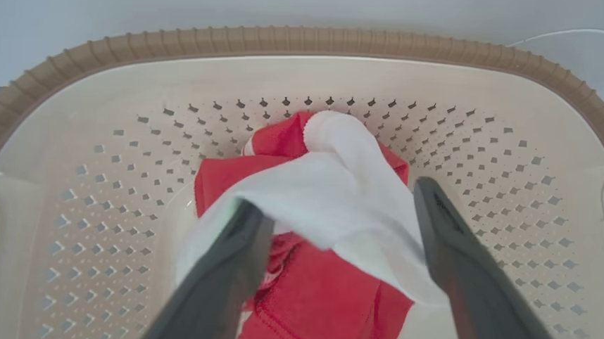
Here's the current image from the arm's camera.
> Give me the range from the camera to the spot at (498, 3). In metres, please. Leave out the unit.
0.160
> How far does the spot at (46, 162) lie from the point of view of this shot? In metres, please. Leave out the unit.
0.158
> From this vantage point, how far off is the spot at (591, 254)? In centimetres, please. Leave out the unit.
16.7
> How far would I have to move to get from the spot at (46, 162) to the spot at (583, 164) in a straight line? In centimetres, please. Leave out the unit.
26.6
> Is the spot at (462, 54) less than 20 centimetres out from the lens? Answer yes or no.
yes
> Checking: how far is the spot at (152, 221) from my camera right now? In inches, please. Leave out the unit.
9.5
